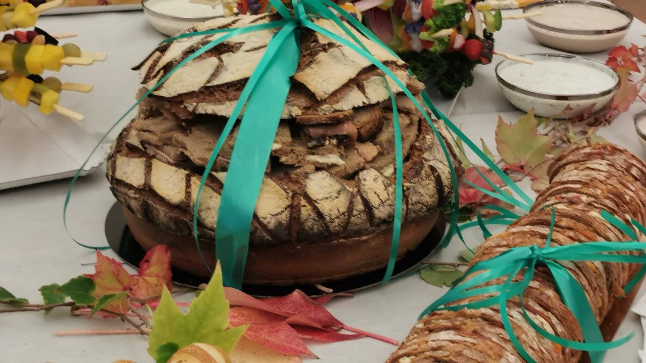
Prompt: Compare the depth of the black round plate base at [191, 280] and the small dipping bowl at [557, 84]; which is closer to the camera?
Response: The black round plate base.

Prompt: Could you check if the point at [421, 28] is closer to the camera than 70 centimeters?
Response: No.

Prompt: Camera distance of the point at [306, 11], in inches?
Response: 51.5 inches.

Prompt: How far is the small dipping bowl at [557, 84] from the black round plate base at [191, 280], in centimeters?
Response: 57.5 centimeters.

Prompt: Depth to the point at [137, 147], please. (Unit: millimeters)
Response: 1282 millimeters.

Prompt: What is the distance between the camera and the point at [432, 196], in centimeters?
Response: 125.4 centimeters.

